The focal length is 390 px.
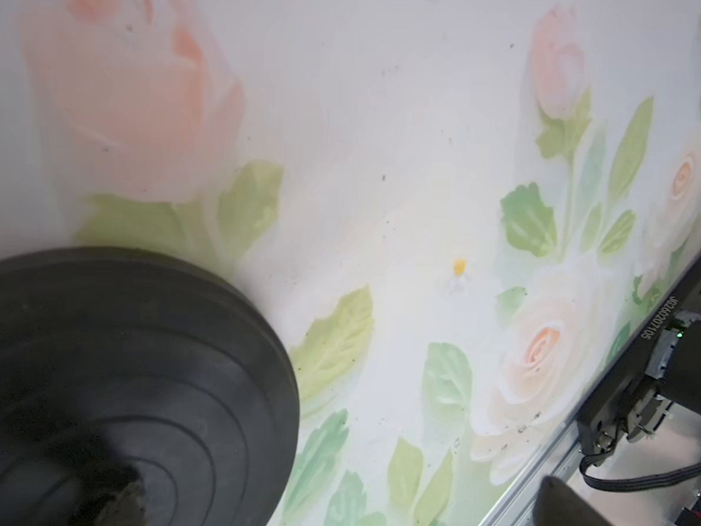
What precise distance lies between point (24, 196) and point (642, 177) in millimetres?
290

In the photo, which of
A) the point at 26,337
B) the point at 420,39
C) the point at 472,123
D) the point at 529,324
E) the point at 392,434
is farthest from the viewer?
the point at 529,324

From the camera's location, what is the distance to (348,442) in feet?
0.538

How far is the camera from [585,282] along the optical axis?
0.236 meters

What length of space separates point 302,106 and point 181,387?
0.266 feet

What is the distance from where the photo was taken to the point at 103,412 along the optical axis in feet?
0.305

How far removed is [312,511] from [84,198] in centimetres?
14.0

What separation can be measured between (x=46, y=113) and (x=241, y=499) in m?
0.112

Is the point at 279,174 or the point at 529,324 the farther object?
the point at 529,324

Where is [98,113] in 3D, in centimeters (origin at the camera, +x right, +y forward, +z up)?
(-5.9, 9.3, 3.2)

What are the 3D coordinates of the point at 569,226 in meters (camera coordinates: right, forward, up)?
(0.115, 0.210, 0.018)

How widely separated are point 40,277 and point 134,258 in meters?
0.019

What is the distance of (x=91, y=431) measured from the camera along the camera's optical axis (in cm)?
9.3

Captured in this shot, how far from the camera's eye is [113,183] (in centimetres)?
9.7

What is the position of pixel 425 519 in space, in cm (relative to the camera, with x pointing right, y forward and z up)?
(4.1, 21.2, -13.2)

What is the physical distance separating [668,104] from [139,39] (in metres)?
0.272

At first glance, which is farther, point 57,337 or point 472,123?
point 472,123

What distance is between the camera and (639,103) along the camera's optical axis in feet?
0.705

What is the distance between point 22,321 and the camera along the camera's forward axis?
84 mm

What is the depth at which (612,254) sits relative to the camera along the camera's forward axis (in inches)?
9.61

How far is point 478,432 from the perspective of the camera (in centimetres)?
21.7

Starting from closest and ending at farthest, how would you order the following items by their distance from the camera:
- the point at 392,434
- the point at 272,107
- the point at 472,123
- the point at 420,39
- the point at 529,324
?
the point at 272,107 → the point at 420,39 → the point at 472,123 → the point at 392,434 → the point at 529,324
